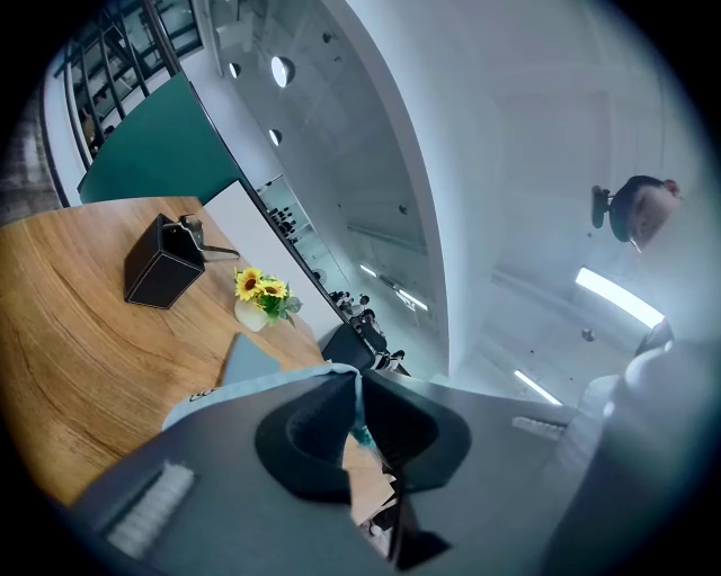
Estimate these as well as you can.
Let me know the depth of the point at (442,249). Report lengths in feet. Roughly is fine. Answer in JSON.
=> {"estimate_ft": 5}
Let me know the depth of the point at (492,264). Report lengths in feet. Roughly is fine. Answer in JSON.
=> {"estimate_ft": 8}
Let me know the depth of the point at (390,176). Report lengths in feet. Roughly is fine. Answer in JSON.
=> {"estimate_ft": 9}
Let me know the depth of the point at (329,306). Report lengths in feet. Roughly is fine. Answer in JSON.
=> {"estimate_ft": 4}
